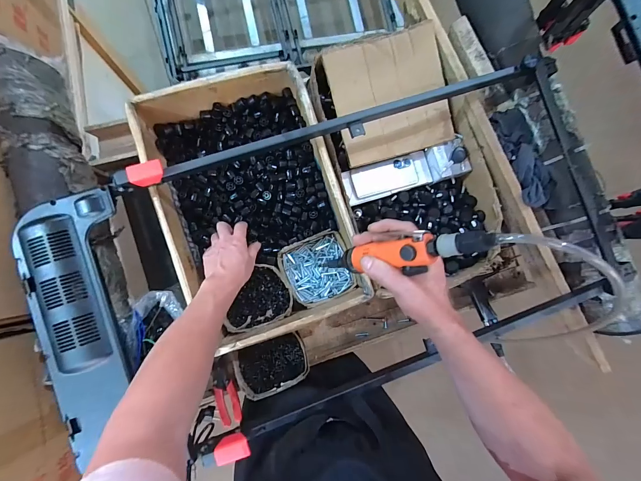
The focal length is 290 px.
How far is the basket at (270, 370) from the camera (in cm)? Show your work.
Edge pixels: (235, 378), (307, 354)
Real size parallel to the image plane: about 18.0 cm
Size in pixels = sqrt((307 - 235)^2 + (378 - 354)^2) = 76 px
Distance = focal length * real size / size in pixels = 290 * 18.0 / 76 = 68.7 cm
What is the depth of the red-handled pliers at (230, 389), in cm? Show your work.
Edge pixels: (216, 358), (231, 424)
Real size parallel to the image plane: about 16.5 cm
Size in pixels = sqrt((231 - 216)^2 + (424 - 358)^2) = 68 px
Distance = focal length * real size / size in pixels = 290 * 16.5 / 68 = 70.4 cm
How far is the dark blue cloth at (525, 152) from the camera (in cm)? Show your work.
Edge pixels: (505, 110), (545, 206)
Real size parallel to the image plane: about 23.0 cm
Size in pixels = sqrt((545 - 505)^2 + (206 - 110)^2) = 104 px
Distance = focal length * real size / size in pixels = 290 * 23.0 / 104 = 64.1 cm
